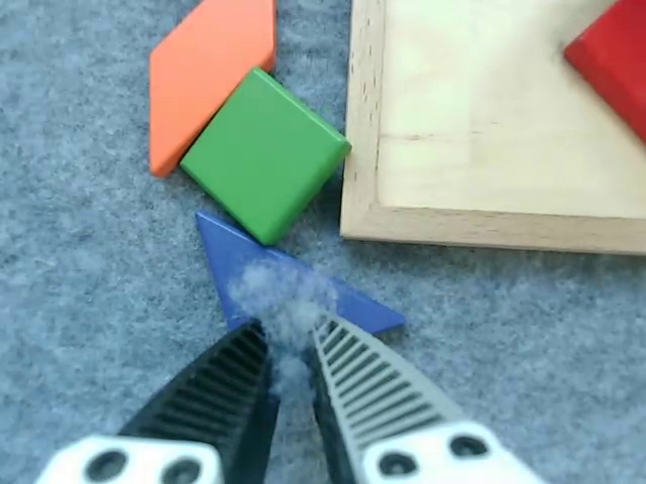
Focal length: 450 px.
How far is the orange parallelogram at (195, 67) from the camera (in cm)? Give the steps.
Real size ≈ 2.5 cm
Opposite edges: (165, 37), (226, 98)
Size in pixels = √((226 − 165)² + (98 − 37)²) = 86 px
Distance = focal length × real size ÷ size in pixels = 450 × 2.5 ÷ 86 = 13.1 cm
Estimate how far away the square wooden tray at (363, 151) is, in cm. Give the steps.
Real size ≈ 8.0 cm
Opposite edges: (347, 115), (629, 127)
Size in pixels = √((629 − 347)² + (127 − 115)²) = 282 px
Distance = focal length × real size ÷ size in pixels = 450 × 8.0 ÷ 282 = 12.8 cm
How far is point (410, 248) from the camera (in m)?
0.130
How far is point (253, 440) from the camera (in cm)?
8.8
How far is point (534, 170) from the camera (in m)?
0.128
